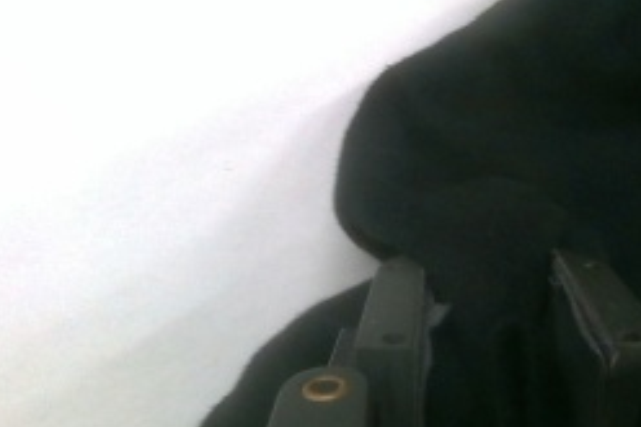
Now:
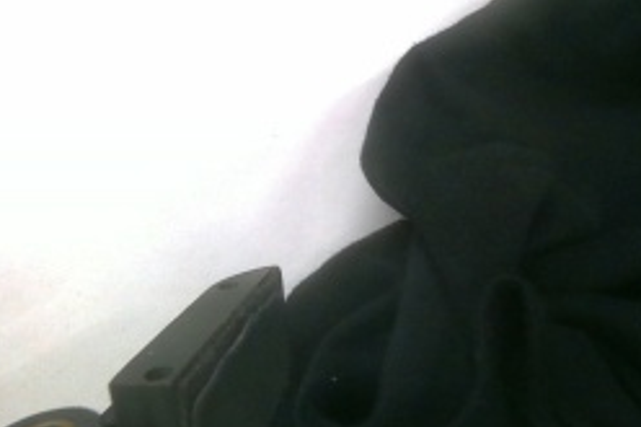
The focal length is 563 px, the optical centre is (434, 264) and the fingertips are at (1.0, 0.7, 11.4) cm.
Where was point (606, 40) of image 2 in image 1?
[606, 63]
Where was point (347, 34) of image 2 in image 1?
[311, 47]
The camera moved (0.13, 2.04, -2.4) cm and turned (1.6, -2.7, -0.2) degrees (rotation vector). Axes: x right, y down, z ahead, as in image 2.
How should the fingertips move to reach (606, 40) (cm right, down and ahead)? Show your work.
Same point in image 1: (606, 63)
Lens distortion: small
Corrected for the turn = (606, 63) rotated by (-1.6, 2.7, 0.2) degrees = (634, 78)
Shift in y = 78 - 40 = 38 px
Pixels from centre = 78 - 264 = -186 px
Depth = (focal length * move down - pixels from centre * move ahead) / shift = (563 * 2.04 - (-186) * (-2.4)) / 38 = (1148.52 - 446.4) / 38 = 702.12 / 38 = 18.5 cm
Right of the camera = (x - centre x) * depth / focal length = (606 - 434) * 18.5 / 563 = 5.7 cm
Down from the camera = (y - centre y) * depth / focal length = (40 - 264) * 18.5 / 563 = -7.4 cm
From the fingertips = (right, down, depth) - fingertips = (5.7, -7.4, 18.5) - (1.0, 0.7, 11.4) = (4.7, -8.1, 7.1) cm
Between the fingers? no
